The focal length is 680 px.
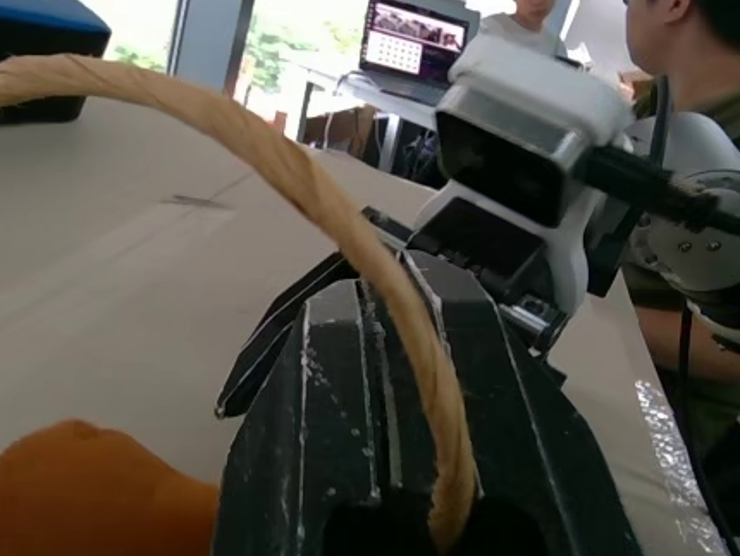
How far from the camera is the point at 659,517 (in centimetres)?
37.4

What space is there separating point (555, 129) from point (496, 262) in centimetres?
4.9

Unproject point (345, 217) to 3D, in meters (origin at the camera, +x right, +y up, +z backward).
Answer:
(-0.002, 0.005, -0.061)

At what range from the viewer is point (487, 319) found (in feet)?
0.245

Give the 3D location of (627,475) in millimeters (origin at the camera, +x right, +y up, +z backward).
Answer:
(145, -112, -400)

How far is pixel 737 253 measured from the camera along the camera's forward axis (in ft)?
0.996

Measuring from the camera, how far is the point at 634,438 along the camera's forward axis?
0.446 metres

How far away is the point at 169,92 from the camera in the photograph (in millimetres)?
62

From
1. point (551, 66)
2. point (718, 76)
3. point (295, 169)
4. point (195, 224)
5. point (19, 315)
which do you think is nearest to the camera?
point (295, 169)

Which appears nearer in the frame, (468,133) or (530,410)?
(530,410)

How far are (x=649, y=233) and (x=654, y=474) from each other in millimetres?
174

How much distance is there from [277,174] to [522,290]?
0.579ft

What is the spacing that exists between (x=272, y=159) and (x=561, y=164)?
0.150m

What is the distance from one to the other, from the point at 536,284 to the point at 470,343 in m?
0.167

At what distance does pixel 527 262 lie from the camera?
0.742 feet

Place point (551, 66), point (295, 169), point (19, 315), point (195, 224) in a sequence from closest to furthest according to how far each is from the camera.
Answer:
1. point (295, 169)
2. point (551, 66)
3. point (19, 315)
4. point (195, 224)

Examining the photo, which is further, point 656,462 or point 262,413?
point 656,462

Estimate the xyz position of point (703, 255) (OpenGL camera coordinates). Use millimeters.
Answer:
(146, 10, -310)

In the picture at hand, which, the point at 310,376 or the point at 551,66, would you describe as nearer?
the point at 310,376

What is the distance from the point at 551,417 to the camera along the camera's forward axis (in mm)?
66

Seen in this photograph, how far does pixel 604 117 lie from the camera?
199mm

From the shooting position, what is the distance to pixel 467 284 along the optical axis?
0.082 metres

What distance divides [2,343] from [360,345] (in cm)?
31.3
